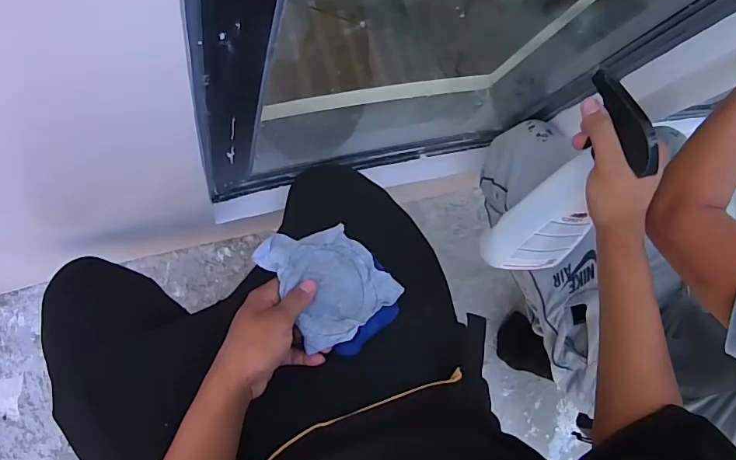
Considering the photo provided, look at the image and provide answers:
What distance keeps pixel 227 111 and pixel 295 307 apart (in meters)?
0.186

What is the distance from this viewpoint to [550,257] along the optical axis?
1.677 ft

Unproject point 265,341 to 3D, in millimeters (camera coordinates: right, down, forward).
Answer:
(-89, 97, 402)

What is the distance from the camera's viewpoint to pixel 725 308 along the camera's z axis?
1.092 ft

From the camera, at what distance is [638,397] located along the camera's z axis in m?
0.334

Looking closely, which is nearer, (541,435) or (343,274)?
(343,274)

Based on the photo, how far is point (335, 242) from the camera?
508 millimetres

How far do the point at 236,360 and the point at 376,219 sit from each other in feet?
0.938

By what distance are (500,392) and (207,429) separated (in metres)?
0.658

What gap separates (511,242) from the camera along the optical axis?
0.490 meters

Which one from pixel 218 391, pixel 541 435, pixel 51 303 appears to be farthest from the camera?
pixel 541 435

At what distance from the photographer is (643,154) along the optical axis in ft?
1.059

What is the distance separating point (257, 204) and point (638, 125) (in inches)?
19.35

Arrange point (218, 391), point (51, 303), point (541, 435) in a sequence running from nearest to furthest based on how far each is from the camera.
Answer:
point (218, 391)
point (51, 303)
point (541, 435)

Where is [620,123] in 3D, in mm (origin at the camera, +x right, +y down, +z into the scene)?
(200, -85, 336)

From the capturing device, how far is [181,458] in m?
0.345

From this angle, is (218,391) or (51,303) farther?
(51,303)

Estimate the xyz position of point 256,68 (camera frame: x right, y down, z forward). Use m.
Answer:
(-0.076, -0.111, 0.309)

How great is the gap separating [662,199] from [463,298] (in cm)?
51.6

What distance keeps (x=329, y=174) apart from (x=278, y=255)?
0.639 feet

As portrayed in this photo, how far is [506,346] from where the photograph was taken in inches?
35.06

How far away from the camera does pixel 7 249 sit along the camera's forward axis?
0.669 m
